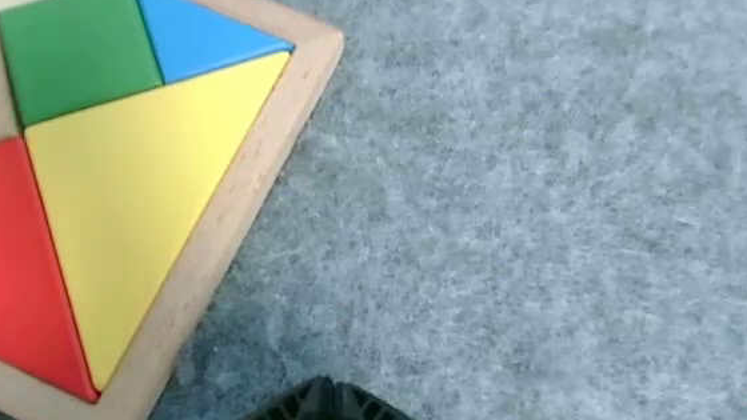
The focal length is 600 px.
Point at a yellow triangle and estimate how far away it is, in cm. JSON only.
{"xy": [131, 168], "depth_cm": 14.4}
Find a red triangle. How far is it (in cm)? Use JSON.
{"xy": [0, 300], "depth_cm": 13.5}
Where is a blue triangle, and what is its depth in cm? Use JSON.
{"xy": [195, 42], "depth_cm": 15.3}
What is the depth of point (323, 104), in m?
0.161
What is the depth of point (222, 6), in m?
0.157
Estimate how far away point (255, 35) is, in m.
0.155
